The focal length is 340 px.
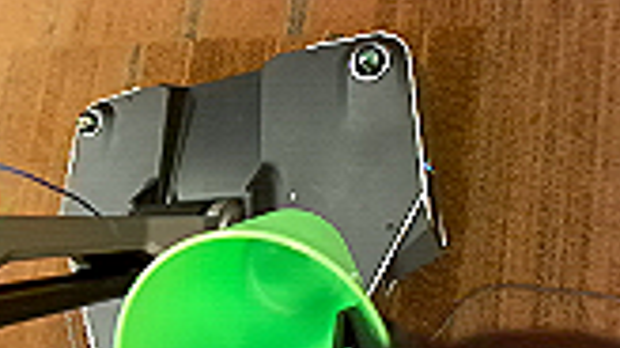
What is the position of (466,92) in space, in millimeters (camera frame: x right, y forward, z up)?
(316, 688, 164)

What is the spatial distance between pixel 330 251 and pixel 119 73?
43.74 inches

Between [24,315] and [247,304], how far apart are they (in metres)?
0.33

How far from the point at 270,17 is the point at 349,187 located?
0.61 meters

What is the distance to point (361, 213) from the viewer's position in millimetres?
447

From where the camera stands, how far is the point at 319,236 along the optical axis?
5.94 inches

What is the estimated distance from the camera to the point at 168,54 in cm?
96.9

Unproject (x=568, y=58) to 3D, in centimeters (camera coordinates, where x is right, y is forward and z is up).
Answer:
(48.6, 64.1, 21.7)

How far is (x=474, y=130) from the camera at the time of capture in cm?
67.6

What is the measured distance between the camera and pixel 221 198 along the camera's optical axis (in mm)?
527

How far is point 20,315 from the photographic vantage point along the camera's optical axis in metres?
0.35

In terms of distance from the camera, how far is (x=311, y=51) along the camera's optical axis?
0.51 m

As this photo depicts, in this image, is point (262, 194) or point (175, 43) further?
point (175, 43)

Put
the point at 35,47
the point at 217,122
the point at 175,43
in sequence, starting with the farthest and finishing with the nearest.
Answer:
the point at 35,47, the point at 175,43, the point at 217,122

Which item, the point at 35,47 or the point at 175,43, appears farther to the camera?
the point at 35,47

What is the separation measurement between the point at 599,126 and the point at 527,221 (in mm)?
210

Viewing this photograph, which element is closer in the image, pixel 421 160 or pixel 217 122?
pixel 421 160

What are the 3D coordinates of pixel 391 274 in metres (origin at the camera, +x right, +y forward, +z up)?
(0.103, 0.435, -0.128)

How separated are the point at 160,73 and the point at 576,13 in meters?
0.98

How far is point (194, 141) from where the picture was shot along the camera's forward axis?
581mm

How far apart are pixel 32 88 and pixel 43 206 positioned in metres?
0.42

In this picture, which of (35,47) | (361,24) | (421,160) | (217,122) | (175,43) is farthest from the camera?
(35,47)

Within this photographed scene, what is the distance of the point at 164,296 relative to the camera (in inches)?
5.49
